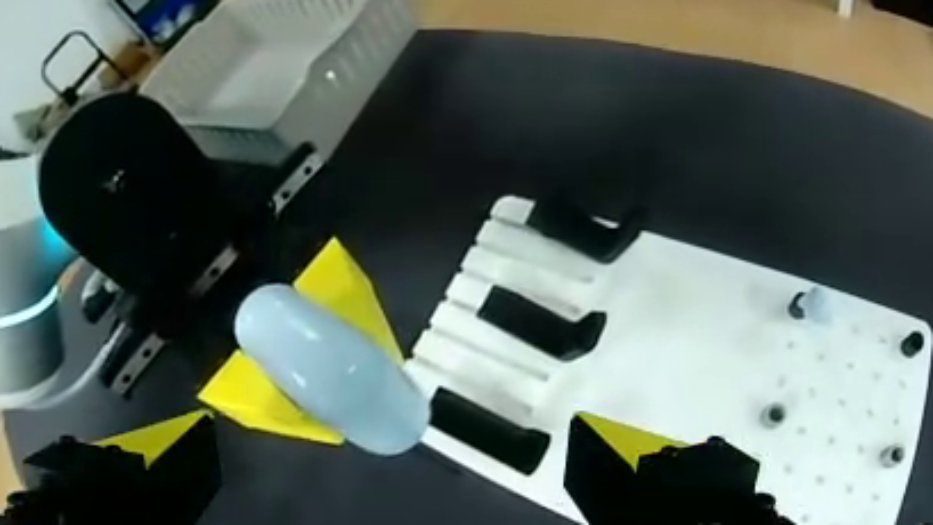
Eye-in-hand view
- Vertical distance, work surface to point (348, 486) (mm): 0
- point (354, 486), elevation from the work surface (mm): 0
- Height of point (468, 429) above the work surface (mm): 28
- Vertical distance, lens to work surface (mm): 251
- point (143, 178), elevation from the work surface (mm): 175
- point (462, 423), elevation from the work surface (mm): 29
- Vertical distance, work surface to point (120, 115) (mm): 199
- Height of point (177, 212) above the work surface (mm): 155
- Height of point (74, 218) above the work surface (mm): 188
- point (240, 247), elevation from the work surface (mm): 133
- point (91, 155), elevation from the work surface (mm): 198
